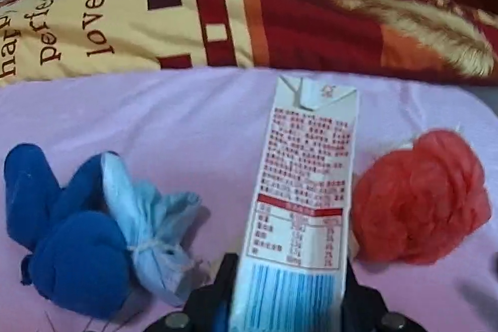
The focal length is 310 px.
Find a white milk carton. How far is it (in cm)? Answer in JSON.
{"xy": [303, 194], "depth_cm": 10.8}
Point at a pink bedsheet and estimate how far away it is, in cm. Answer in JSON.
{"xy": [141, 123], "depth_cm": 24.8}
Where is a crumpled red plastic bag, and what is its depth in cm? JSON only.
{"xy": [419, 194], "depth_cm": 14.0}
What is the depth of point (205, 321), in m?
0.08
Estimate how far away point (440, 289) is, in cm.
15.9
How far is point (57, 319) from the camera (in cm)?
11.6
